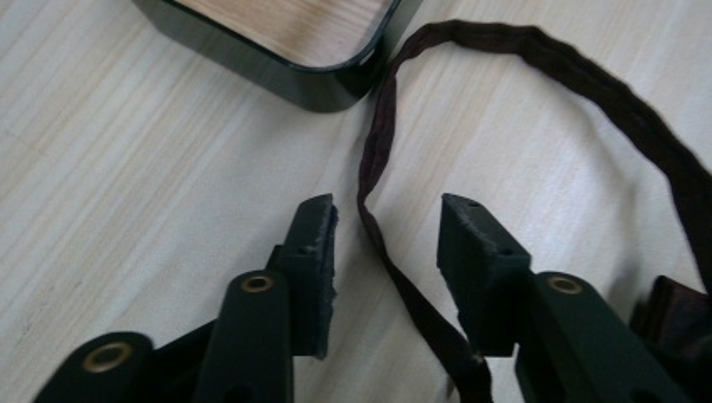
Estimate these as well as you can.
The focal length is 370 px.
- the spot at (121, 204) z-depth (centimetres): 13
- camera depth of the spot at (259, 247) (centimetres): 13
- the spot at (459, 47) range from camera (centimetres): 14
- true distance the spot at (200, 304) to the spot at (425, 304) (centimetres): 7
